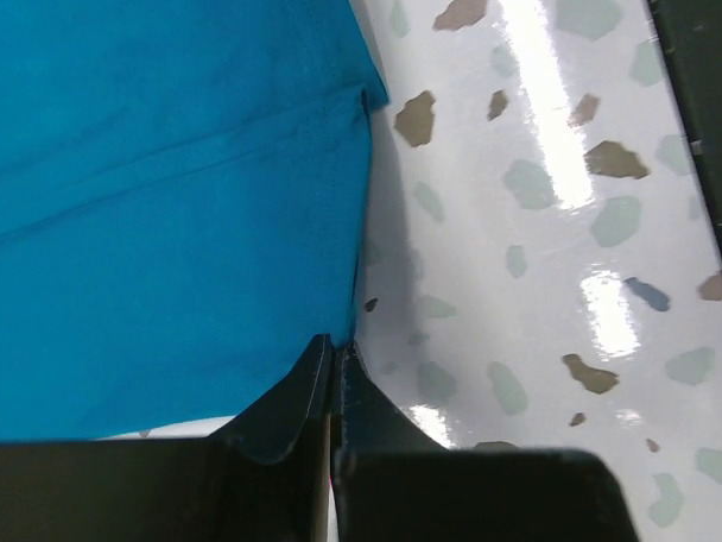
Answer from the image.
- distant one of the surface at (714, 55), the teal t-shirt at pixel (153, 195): teal t-shirt at pixel (153, 195)
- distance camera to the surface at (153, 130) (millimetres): 188
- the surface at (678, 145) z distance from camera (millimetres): 149
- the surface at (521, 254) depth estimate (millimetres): 164
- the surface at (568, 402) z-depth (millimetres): 165
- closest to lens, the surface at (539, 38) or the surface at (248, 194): surface at (539, 38)
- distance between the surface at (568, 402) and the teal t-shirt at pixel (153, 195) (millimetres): 181
